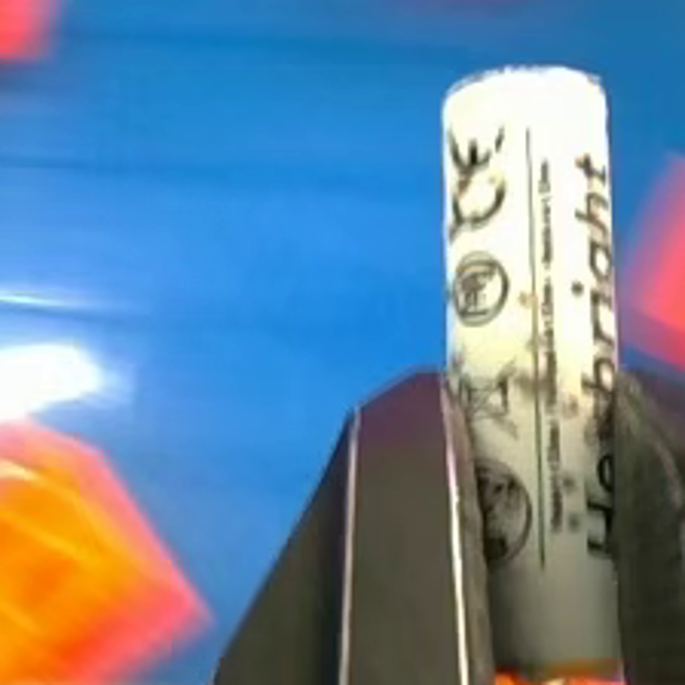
**Width across the battery, please. Use cm.**
1.3

**Longest side of the battery — how long in cm?**
4.8

